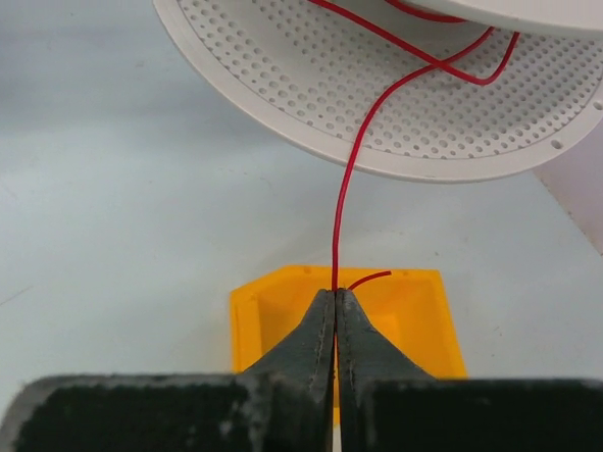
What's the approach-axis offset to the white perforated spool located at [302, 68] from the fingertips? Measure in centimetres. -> ~6.5 centimeters
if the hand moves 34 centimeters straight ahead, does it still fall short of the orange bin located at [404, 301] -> No
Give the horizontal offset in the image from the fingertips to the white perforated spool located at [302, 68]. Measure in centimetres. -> Left: 1.2 centimeters
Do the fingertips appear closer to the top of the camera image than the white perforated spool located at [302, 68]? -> No
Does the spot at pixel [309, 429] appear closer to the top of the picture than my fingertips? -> No
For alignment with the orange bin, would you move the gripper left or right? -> Right
